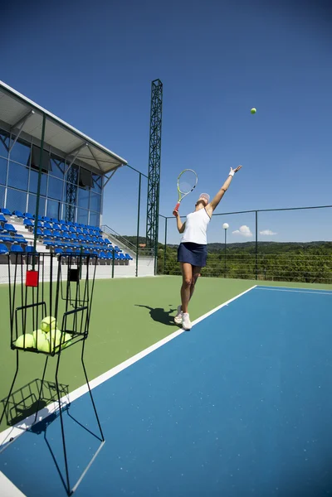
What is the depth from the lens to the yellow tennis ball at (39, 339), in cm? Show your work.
Opposite edges: (38, 329), (42, 350)
True size across the line of sight: about 10.6 cm
Size in pixels = sqrt((42 - 38)^2 + (350 - 329)^2) = 21 px
Focal length: about 250 px
Distance from the camera = focal length * true size / size in pixels = 250 * 10.6 / 21 = 126.2 cm
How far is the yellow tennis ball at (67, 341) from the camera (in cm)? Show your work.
Opposite edges: (66, 332), (64, 348)
True size across the line of sight: about 7.7 cm
Size in pixels = sqrt((66 - 64)^2 + (348 - 332)^2) = 16 px
Distance from the camera = focal length * true size / size in pixels = 250 * 7.7 / 16 = 120.3 cm
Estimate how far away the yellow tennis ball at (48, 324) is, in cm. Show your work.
Opposite edges: (47, 316), (47, 332)
True size across the line of sight: about 8.3 cm
Size in pixels = 332 - 316 = 16 px
Distance from the camera = focal length * true size / size in pixels = 250 * 8.3 / 16 = 129.7 cm
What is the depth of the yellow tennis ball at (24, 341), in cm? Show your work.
Opposite edges: (14, 343), (34, 343)
True size across the line of sight: about 9.2 cm
Size in pixels = 34 - 14 = 20 px
Distance from the camera = focal length * true size / size in pixels = 250 * 9.2 / 20 = 115.0 cm
